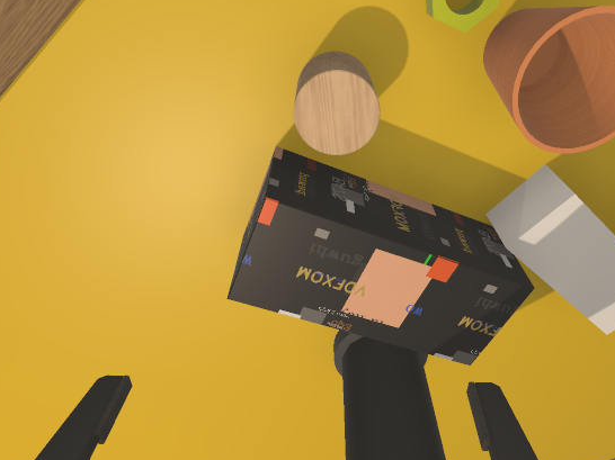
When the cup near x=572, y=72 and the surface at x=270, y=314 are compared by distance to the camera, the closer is the cup near x=572, y=72.
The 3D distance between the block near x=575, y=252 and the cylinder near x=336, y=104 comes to 21 cm.
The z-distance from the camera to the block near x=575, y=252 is 32 cm.
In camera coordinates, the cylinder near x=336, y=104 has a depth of 26 cm.
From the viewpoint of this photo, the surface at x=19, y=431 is 52 cm away.
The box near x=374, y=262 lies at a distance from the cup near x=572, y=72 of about 17 cm.
